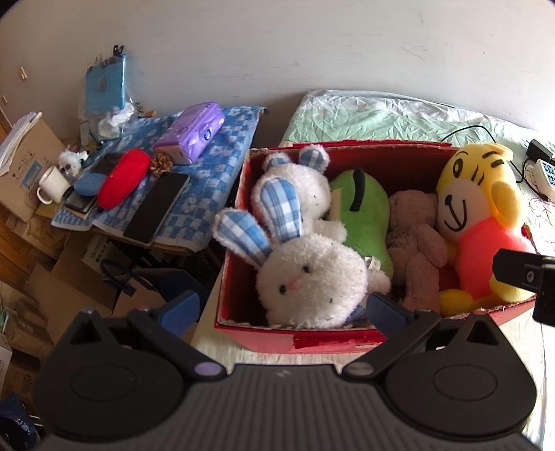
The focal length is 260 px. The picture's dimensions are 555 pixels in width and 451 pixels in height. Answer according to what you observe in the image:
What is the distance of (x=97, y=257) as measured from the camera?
101.6 centimetres

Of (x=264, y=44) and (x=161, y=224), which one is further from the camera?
(x=264, y=44)

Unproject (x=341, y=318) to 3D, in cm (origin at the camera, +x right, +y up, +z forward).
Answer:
(3.8, -5.9, 16.5)

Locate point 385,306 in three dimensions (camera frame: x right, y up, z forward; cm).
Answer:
(4.6, -3.5, 10.9)

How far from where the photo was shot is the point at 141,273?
836 mm

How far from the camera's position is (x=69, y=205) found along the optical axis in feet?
1.67

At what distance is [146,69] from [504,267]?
3.086ft

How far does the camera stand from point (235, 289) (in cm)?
20.2

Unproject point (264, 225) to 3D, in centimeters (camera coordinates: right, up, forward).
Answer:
(-1.6, 0.4, 19.9)

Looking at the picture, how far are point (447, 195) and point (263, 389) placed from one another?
254 mm

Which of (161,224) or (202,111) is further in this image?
(202,111)

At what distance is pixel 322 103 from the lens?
55.0cm

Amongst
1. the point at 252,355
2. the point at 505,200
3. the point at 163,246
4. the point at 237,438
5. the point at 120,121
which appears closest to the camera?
the point at 237,438

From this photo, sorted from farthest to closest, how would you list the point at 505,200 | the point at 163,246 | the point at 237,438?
1. the point at 163,246
2. the point at 505,200
3. the point at 237,438

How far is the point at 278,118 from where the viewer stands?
706mm

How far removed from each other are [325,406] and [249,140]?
548 mm

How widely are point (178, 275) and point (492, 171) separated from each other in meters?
0.89

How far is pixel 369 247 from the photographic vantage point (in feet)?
0.74

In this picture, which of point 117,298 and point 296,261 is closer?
point 296,261

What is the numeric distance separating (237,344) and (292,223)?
0.18 meters

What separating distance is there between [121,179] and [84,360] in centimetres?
51.1

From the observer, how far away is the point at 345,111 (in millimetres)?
523

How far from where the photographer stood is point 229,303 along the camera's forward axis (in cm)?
19.0
